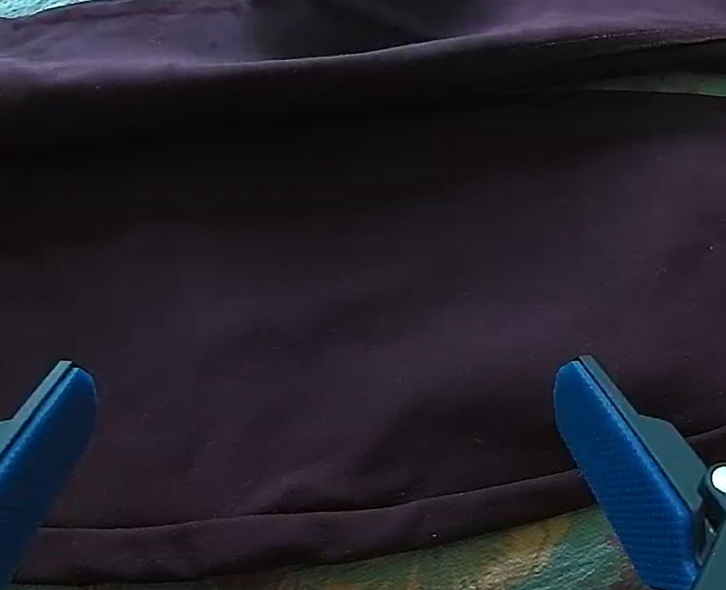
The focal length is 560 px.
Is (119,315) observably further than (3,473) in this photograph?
Yes

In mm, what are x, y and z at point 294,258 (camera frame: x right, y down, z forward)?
(-20, -11, 164)

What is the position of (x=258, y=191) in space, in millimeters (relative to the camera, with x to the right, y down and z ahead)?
(-34, -33, 178)

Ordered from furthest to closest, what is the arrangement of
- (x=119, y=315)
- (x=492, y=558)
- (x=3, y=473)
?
(x=119, y=315)
(x=492, y=558)
(x=3, y=473)

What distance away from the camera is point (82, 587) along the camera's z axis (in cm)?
12.6

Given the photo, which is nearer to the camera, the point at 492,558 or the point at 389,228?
the point at 492,558

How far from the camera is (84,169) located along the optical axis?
18.4 centimetres

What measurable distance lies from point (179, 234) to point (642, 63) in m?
0.187

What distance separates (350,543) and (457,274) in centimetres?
7.9

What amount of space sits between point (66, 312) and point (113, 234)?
0.031 meters

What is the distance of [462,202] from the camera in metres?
0.173

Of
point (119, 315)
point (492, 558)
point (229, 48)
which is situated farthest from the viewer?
point (229, 48)

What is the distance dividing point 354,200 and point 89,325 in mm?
91

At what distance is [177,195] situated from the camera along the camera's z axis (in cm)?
17.8

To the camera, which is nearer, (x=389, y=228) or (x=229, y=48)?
(x=389, y=228)

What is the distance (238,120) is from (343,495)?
0.429 ft

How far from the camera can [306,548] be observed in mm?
125

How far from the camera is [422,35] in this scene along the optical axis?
0.207m

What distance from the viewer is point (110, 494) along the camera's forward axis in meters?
0.129

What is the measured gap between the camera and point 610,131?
0.602ft

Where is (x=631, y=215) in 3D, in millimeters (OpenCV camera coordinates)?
(86, -23, 165)

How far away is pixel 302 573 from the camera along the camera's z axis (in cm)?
12.7

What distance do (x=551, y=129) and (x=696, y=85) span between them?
0.080 metres
